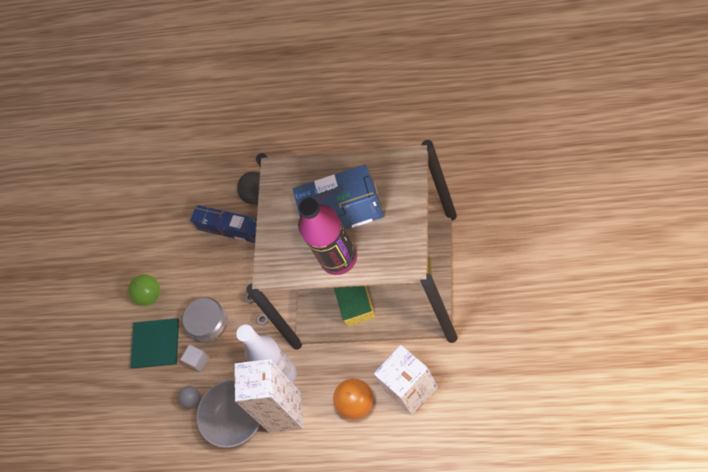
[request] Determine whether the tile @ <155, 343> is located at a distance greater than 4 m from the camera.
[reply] No
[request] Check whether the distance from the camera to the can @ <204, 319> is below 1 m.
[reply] No
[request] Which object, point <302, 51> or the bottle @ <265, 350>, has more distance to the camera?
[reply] point <302, 51>
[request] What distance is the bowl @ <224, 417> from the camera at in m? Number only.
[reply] 2.22
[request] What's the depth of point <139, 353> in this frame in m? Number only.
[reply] 2.31
